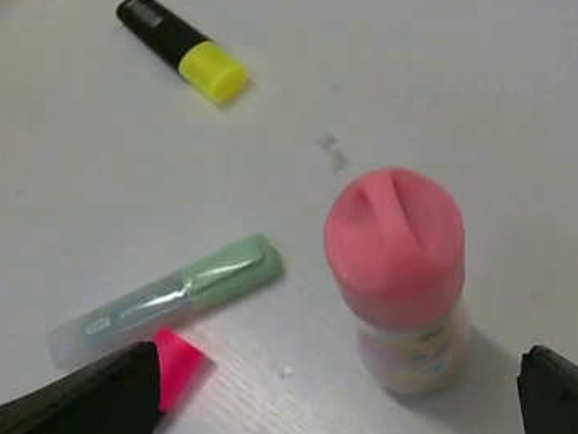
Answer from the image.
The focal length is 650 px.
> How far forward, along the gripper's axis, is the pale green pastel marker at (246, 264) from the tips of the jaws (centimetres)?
About 12.3cm, forward only.
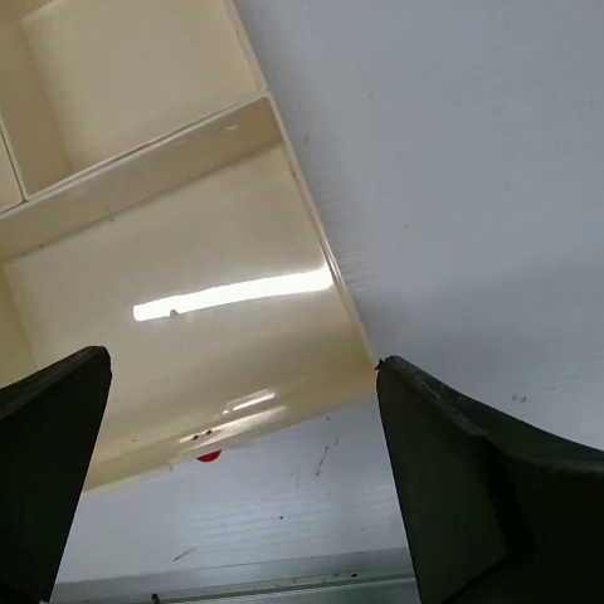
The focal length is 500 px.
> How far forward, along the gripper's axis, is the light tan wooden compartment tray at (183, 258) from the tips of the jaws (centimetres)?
About 15.4cm, forward only.
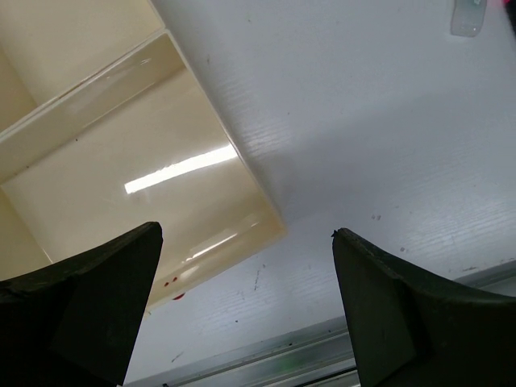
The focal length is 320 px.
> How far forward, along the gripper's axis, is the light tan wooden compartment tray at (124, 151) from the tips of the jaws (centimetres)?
About 13.5cm, forward only.
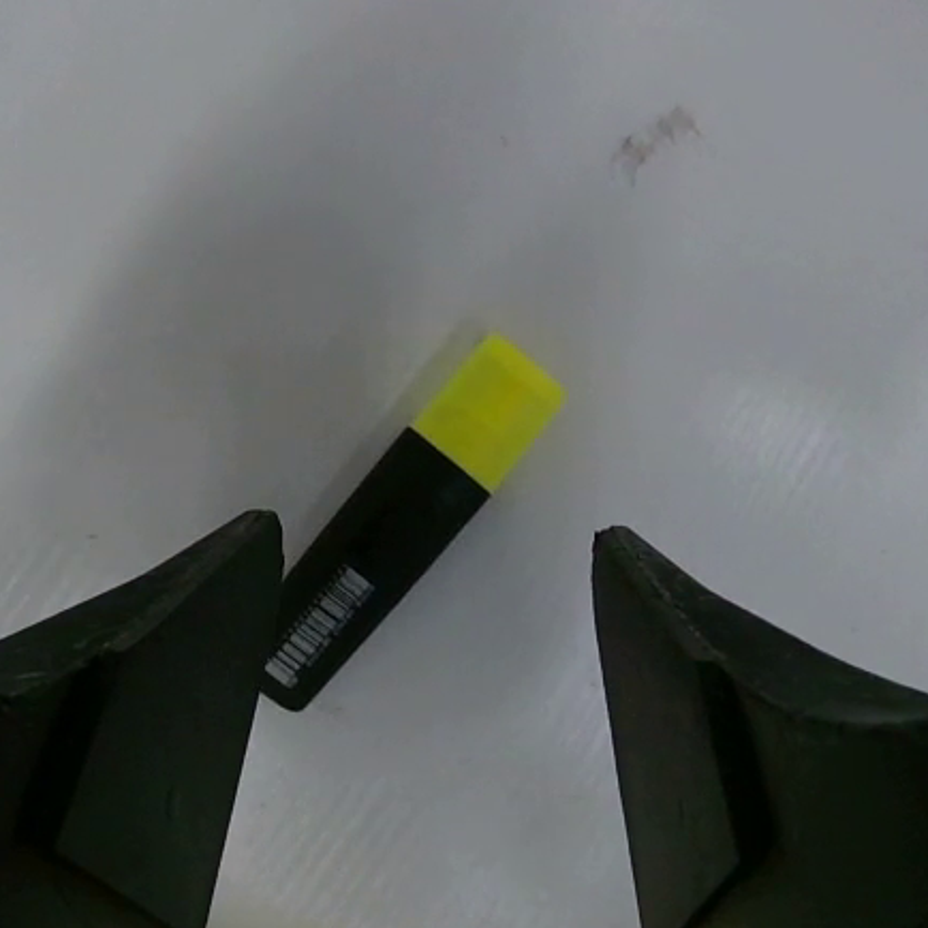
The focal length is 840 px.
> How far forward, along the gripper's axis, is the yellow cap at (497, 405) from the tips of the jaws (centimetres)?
About 5.9cm, forward only.
